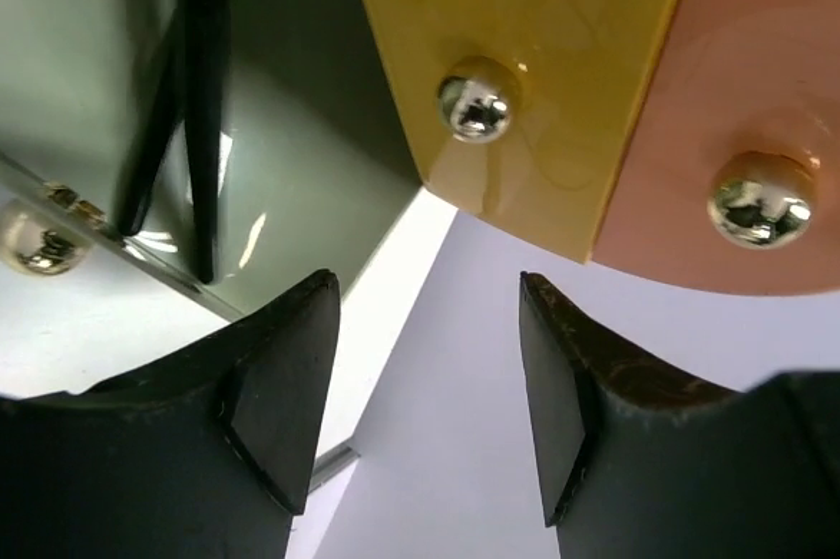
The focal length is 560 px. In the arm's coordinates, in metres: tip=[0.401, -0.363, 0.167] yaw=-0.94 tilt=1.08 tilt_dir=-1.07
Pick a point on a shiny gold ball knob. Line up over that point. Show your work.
Shiny gold ball knob: at (763, 197)
Going straight down, the gripper lands at: (58, 102)
Gap right in the picture ≈ 0.042 m
Gap up in the picture ≈ 0.031 m (measured parallel to the ground, though from here the point appears below the landing spot)
Picture right, in the arm's axes = (cos(yaw), sin(yaw)) = (cos(-0.94), sin(-0.94)) = (0.590, -0.808)
Picture up, in the arm's axes = (-sin(yaw), cos(yaw)) = (0.808, 0.590)
Move = gap right × picture right + gap up × picture up = 0.042 × (0.590, -0.808) + 0.031 × (0.808, 0.590) = (0.050, -0.016) m
Target = tip + move = (0.401, -0.363) + (0.050, -0.016) = (0.451, -0.379) m
Length of the move = √(0.050² + (-0.016)²) = 0.052 m
Already lined up (within 0.02 m)? 0.052 ≥ 0.02, so no
